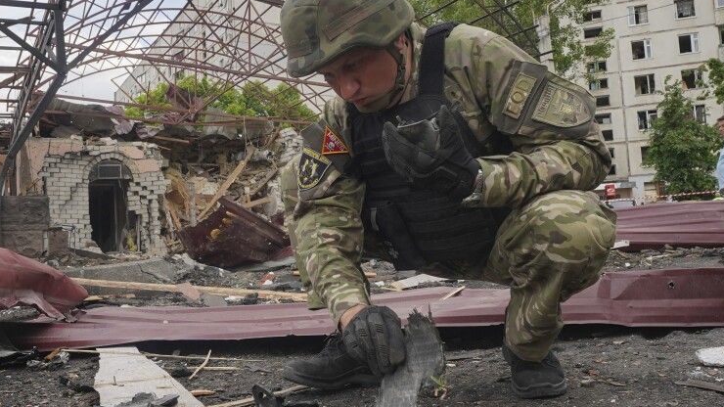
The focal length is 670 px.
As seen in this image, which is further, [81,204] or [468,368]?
[81,204]

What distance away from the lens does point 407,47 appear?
2.21m

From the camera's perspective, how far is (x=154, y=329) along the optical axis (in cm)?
336

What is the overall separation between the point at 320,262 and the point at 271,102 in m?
15.6

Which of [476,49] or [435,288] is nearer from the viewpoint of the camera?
[476,49]

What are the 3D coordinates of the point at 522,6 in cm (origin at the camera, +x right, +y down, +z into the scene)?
(334, -425, 1500)

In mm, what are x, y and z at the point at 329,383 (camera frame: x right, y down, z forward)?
(-126, 623, 2400)

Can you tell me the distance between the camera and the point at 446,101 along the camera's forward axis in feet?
7.12

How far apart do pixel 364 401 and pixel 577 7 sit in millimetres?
15004

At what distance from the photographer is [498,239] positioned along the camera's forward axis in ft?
7.25

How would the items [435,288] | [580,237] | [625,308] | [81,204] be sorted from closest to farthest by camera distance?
[580,237] → [625,308] → [435,288] → [81,204]

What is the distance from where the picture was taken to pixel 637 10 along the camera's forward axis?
1371 inches

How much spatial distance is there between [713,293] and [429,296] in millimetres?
1461

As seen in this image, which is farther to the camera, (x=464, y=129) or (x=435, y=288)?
(x=435, y=288)

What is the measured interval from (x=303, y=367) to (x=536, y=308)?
81 centimetres

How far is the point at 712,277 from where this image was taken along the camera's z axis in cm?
328

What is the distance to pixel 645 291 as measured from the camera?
3.27 metres

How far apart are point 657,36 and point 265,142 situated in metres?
24.6

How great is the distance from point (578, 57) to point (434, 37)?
14368 millimetres

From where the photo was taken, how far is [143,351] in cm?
321

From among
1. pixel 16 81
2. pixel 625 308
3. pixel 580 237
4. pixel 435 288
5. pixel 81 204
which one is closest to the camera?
pixel 580 237

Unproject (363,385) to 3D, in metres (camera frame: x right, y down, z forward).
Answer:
(-0.01, 0.64, 2.44)

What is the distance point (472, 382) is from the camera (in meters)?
2.49
